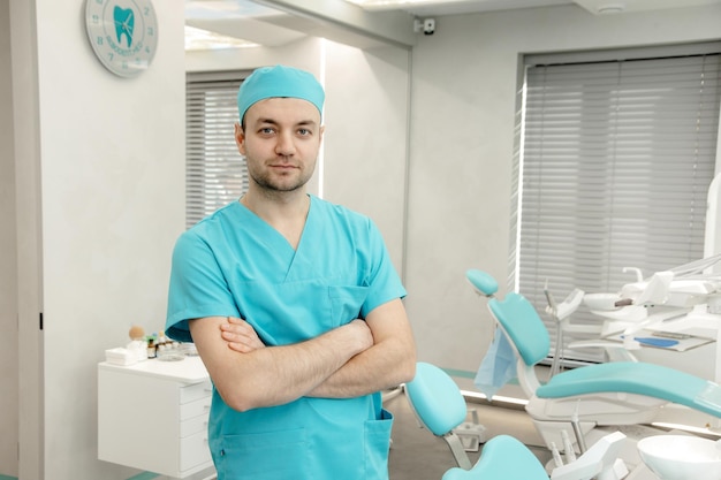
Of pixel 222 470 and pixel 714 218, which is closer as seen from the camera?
pixel 222 470

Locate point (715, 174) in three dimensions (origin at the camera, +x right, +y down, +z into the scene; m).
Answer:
(2.22, -0.41, 4.48)

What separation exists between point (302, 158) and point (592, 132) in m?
3.90

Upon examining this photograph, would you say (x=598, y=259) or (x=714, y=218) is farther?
(x=598, y=259)

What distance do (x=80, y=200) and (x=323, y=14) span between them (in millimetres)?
1934

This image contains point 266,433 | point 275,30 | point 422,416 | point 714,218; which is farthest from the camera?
point 275,30

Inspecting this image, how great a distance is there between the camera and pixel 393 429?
4410 mm

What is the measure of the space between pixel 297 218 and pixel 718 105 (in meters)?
3.89

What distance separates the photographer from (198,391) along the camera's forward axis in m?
2.89

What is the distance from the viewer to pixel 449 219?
5.23 m

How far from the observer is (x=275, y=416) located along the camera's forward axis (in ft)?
4.80

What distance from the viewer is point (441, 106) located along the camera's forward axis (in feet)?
17.1

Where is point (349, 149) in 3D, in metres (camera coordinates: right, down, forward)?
(-0.08, -0.67, 5.28)

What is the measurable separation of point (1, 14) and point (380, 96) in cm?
271

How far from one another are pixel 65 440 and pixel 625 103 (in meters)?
3.94

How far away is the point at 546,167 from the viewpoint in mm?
5094

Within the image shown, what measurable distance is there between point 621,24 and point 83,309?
144 inches

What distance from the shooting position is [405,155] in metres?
5.27

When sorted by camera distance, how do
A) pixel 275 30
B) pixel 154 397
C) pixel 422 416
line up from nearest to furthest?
pixel 422 416
pixel 154 397
pixel 275 30

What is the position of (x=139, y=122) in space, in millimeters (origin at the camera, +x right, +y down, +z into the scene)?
(-989, -527, 3209)

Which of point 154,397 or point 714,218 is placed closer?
point 154,397

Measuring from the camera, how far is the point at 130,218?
319 centimetres

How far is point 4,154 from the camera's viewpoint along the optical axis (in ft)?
10.4
